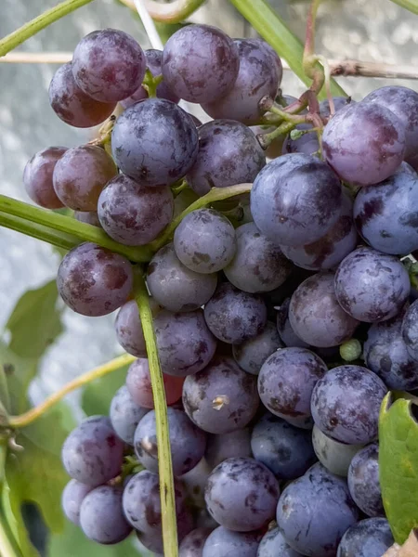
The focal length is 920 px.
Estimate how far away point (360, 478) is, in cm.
18.7
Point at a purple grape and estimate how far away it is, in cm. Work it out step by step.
Pixel: (295, 200)
Edges: (260, 231), (330, 169)
Size in the image = √((330 − 260)² + (231 − 169)²) = 94 px
True size ≈ 1.8 cm
Depth = focal length × true size ÷ size in the image = 920 × 1.8 ÷ 94 = 17.6 cm
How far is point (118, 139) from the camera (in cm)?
18.4
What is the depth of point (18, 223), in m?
0.19
